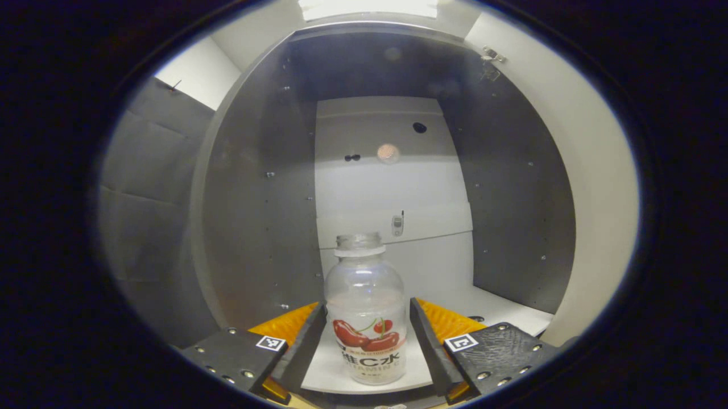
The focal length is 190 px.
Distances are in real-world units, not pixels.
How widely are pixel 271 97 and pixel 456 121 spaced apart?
0.416 meters

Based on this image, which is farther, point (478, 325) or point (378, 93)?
point (378, 93)

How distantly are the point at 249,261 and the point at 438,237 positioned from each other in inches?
14.41

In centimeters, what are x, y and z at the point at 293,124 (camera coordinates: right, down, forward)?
(-11.6, -15.5, 25.5)

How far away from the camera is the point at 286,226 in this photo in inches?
8.49

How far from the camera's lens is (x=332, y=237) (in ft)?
1.237

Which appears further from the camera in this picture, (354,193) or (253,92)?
(354,193)

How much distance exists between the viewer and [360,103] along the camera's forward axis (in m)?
0.435

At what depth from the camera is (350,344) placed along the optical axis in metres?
0.107

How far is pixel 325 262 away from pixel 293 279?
0.532ft

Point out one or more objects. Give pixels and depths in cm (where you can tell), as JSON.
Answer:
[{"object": "open dark cabinet", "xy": [256, 216], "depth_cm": 14.7}, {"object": "clear bottle", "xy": [367, 318]}]

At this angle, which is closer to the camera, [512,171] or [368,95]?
[512,171]

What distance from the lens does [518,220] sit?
225 mm

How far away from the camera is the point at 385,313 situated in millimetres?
113

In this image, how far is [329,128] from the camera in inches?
16.72

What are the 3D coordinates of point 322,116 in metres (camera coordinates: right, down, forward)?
(-0.111, -0.282, 0.432)

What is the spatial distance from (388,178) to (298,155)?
0.203 metres

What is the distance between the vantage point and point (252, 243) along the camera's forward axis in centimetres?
13.3
